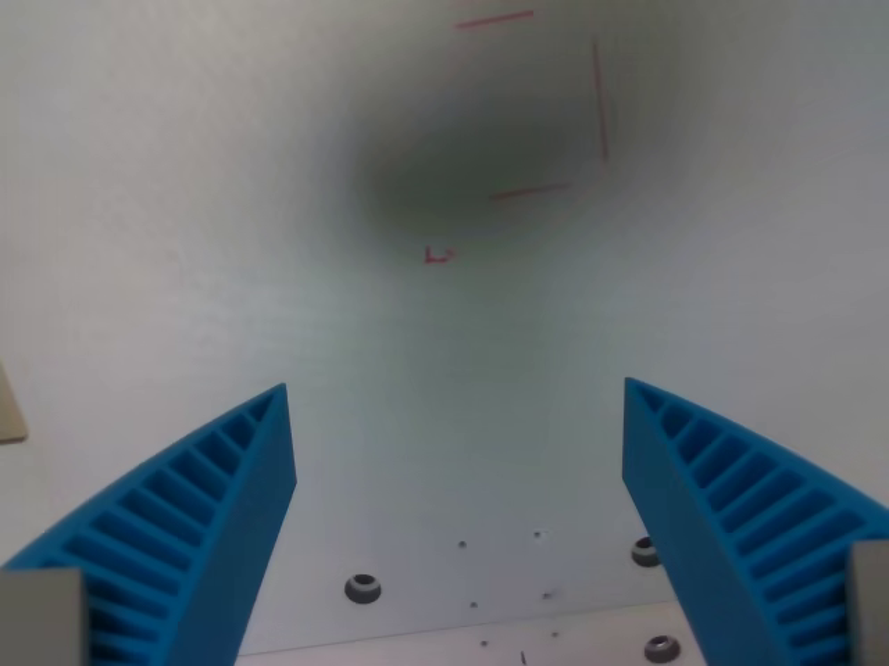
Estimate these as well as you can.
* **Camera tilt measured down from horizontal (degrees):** 67
